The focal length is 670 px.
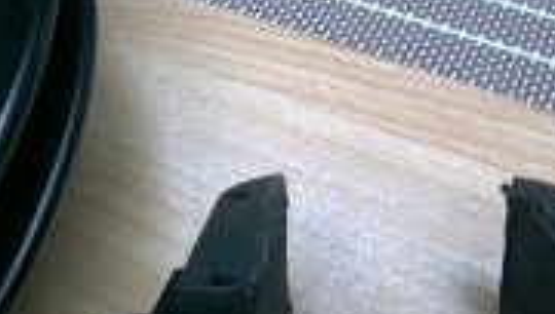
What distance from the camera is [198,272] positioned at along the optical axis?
7.3cm

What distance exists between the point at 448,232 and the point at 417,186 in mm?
11

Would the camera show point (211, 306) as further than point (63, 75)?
No

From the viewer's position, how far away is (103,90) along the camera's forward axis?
0.141 metres

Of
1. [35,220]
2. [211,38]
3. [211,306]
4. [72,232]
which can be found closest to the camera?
[211,306]

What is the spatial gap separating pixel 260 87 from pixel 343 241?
0.039 meters

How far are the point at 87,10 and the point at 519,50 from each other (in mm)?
85

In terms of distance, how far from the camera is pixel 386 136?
0.423 feet

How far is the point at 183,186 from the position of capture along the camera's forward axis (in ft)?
0.413

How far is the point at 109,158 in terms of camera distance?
0.429 feet

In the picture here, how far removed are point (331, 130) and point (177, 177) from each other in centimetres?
3.1

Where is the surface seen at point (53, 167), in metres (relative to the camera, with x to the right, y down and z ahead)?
(-0.030, 0.002, 0.095)

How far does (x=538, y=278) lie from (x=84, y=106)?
0.068m

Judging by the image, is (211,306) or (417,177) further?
(417,177)

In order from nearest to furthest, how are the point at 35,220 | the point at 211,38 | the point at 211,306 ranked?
the point at 211,306 < the point at 35,220 < the point at 211,38

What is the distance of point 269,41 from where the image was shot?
14.5cm

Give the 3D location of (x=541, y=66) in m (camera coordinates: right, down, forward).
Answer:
(0.055, -0.019, 0.136)

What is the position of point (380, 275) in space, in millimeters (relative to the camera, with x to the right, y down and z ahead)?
(18, 20, 113)

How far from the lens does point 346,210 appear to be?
0.121 m

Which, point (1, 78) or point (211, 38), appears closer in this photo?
point (1, 78)

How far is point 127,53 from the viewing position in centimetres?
14.6

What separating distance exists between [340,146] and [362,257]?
0.024m

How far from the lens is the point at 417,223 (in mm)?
118
